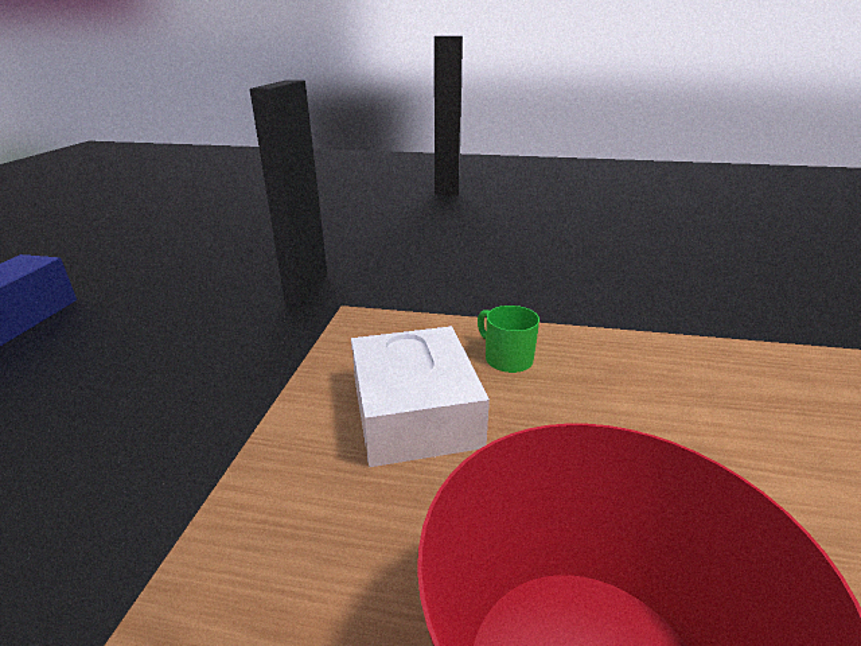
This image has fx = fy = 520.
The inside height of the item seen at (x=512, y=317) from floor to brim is 68 millimetres.
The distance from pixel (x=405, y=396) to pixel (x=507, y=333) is 198 millimetres.
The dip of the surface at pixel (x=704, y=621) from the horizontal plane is 75 degrees.
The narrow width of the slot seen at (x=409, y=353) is 53 millimetres.
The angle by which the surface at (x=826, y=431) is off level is 0 degrees.
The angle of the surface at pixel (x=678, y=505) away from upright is 13 degrees.
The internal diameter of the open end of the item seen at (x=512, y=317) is 71 millimetres.
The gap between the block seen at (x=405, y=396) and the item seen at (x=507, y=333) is 55 millimetres.
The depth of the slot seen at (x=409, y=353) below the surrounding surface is 8 millimetres.
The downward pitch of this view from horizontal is 30 degrees.
